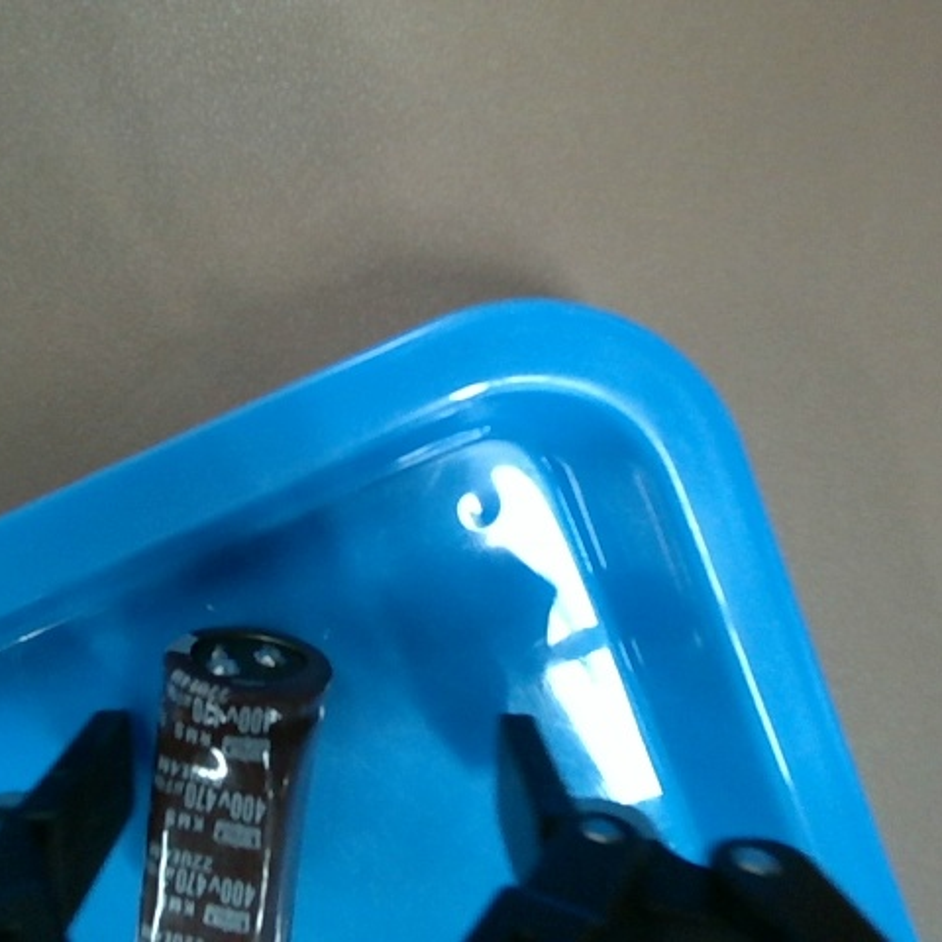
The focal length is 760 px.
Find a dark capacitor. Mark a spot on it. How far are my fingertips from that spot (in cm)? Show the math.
Where the fingertips would meet: at (313, 767), depth ≈ 16.4 cm
Dark capacitor: at (230, 776), depth ≈ 12.5 cm
Ahead = object depth − fingertip depth = 12.5 − 16.4 = -3.9 cm
Right of the fingertips ≈ -1.1 cm
Down from the fingertips ≈ -1.3 cm
Straight-line distance = √(ahead² + right² + down²) = √((-3.9)² + (-1.1)² + (-1.3)²) = 4.3 cm
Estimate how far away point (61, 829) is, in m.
0.120
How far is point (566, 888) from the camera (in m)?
0.093
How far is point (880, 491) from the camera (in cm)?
15.1
